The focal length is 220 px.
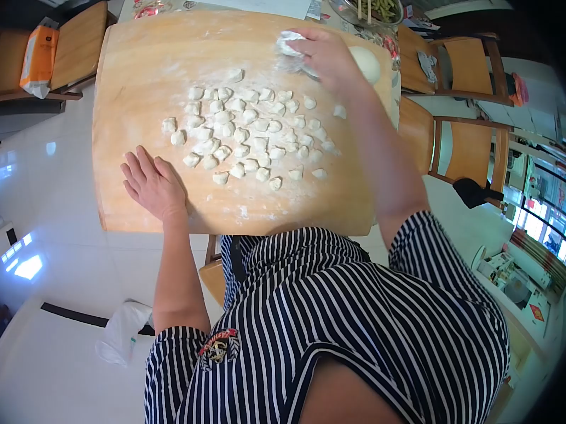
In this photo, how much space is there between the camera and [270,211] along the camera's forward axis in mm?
485

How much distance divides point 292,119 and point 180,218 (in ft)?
0.983

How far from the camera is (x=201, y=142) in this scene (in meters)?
0.391

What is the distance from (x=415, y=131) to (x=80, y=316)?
94.47 inches

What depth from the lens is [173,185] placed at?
378 millimetres

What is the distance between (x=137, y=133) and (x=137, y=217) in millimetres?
192

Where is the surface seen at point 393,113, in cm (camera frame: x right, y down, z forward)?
(32.1, -27.6, 51.2)

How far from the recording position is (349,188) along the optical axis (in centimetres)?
50.1

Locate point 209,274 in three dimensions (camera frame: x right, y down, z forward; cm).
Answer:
(-32.3, 28.2, 90.1)

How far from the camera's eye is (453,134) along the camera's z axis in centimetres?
82.4

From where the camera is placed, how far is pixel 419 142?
2.994ft

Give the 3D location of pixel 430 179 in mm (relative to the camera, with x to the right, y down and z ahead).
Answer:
(793, -174, 953)

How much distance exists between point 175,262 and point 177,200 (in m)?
0.129

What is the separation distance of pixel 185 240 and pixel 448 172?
4.050 ft

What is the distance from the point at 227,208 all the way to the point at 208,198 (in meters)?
0.047

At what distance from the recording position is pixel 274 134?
1.396 ft

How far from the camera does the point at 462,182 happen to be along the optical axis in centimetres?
82.4

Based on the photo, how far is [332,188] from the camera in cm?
49.8
